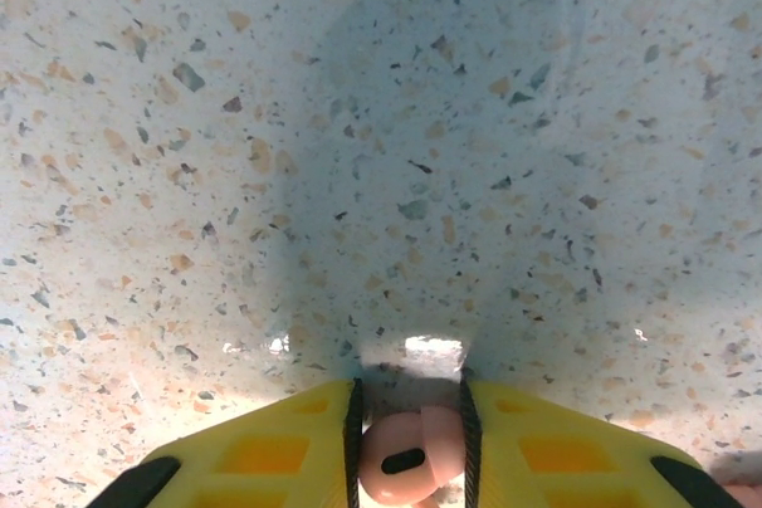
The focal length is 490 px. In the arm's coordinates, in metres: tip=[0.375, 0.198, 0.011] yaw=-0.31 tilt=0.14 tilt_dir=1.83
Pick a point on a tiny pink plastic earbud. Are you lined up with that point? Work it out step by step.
Tiny pink plastic earbud: pixel (411, 450)
Spot straight below the gripper: (411, 405)
Error right in the picture ≈ 0.001 m
Error up in the picture ≈ -0.002 m
Picture right, in the arm's axes = (cos(yaw), sin(yaw)) = (cos(-0.31), sin(-0.31)) = (0.952, -0.305)
Picture up, in the arm's axes = (-sin(yaw), cos(yaw)) = (0.305, 0.952)
Move = error right × picture right + error up × picture up = 0.001 × (0.952, -0.305) + (-0.002) × (0.305, 0.952) = (0.000, -0.002) m
New position = tip + move = (0.375, 0.198) + (0.000, -0.002) = (0.375, 0.196) m
Distance to move = √(0.000² + (-0.002)²) = 0.002 m
Lined up (within 0.02 m)? 0.002 < 0.02, so yes
